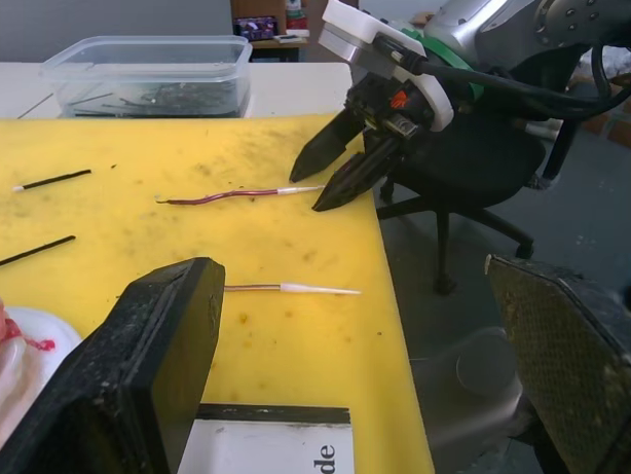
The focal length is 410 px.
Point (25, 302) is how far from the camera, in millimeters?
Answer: 221mm
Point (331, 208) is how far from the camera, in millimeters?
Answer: 277mm
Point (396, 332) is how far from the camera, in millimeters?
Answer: 212mm
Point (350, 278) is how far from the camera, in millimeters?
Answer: 235mm
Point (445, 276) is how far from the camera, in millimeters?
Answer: 1043mm
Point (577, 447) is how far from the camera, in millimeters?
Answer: 67mm
